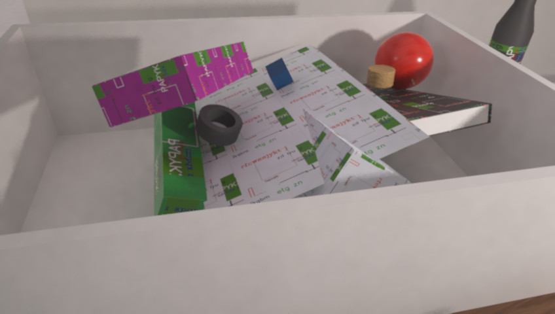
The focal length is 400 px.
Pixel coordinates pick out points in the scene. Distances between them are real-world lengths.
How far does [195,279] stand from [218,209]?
5.8cm

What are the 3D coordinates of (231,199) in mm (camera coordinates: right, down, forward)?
(-43, 39, 367)

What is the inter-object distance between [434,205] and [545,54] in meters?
1.136

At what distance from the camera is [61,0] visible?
78.0 centimetres

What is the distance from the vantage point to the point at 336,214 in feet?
0.882

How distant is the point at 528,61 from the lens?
1149mm

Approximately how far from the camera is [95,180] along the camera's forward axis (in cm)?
52.9

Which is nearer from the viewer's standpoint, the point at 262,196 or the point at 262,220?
the point at 262,220

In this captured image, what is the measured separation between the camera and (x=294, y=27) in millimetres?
589

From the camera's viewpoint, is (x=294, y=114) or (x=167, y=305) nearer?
(x=167, y=305)

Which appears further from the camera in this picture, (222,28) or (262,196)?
(222,28)

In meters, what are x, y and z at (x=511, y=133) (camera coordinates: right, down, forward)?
(0.282, -0.029, 0.480)

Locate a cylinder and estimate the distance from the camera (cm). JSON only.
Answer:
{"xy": [380, 76], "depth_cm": 52.0}

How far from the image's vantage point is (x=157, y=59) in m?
0.572

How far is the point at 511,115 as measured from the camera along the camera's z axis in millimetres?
477

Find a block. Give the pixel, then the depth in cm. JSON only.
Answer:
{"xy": [279, 74], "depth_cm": 49.2}

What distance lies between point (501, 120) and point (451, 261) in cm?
24.4

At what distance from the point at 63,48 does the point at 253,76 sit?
0.258m

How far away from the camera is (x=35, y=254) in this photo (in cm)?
23.2

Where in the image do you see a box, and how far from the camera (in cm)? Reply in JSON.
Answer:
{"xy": [178, 162], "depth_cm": 39.9}
